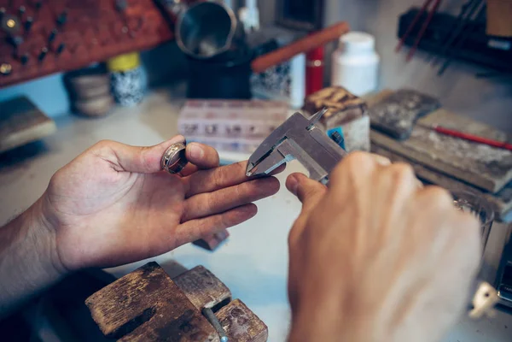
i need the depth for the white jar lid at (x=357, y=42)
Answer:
36.7in or so.
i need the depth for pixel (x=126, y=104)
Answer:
41.3in or so.
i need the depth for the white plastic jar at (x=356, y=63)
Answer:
37.3in or so.
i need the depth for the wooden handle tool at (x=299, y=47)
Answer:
36.5in or so.
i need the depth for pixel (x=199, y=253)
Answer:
29.1in or so.
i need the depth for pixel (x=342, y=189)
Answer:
21.3in or so.
